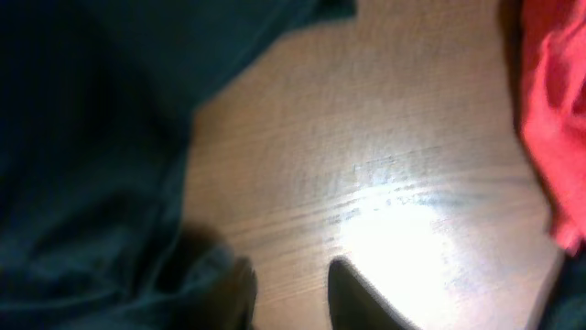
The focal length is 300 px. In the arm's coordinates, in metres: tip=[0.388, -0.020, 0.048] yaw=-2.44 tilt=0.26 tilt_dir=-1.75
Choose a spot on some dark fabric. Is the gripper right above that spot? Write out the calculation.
Dark fabric: pixel (113, 64)
Spot straight below the gripper: (268, 206)
Offset right in the picture ≈ -0.062 m
Offset up in the picture ≈ 0.065 m
Picture right, in the arm's axes = (cos(yaw), sin(yaw)) = (cos(-2.44), sin(-2.44)) = (-0.764, -0.645)
Picture up, in the arm's axes = (-sin(yaw), cos(yaw)) = (0.645, -0.764)
Move = offset right · picture right + offset up · picture up = -0.062 · (-0.764, -0.645) + 0.065 · (0.645, -0.764) = (0.089, -0.010) m
New position = tip + move = (0.388, -0.020) + (0.089, -0.010) = (0.477, -0.030) m
Length of the move = √(0.089² + (-0.010)²) = 0.090 m
Lined up (within 0.02 m)? 0.090 ≥ 0.02, so no
